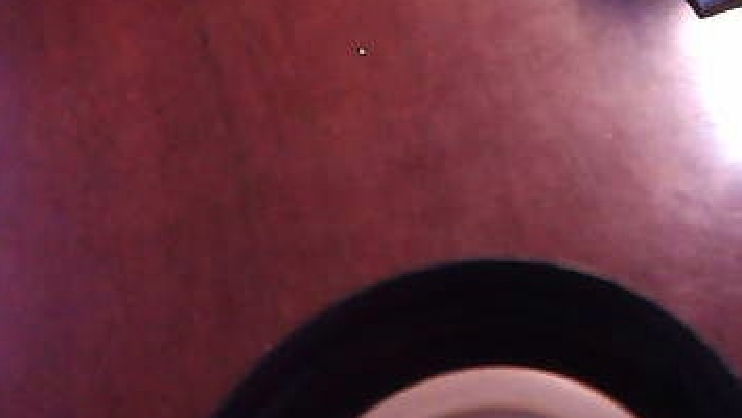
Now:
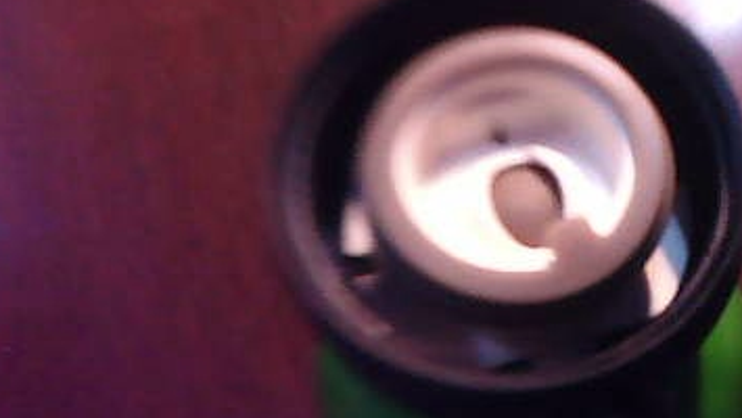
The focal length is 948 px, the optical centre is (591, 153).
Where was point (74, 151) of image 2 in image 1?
out of view
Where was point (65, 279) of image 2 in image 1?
out of view
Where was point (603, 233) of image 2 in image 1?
out of view
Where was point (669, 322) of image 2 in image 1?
out of view
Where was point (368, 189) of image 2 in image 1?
out of view
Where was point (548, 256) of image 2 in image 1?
out of view
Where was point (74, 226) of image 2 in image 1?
out of view
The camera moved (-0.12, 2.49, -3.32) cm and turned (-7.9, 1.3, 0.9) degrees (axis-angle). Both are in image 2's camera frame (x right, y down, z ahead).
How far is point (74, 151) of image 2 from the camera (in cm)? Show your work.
Same point in image 1: out of view, so can't triangulate
Depth ≈ 24.3 cm
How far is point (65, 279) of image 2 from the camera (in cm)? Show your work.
Same point in image 1: out of view, so can't triangulate
Depth ≈ 23.0 cm
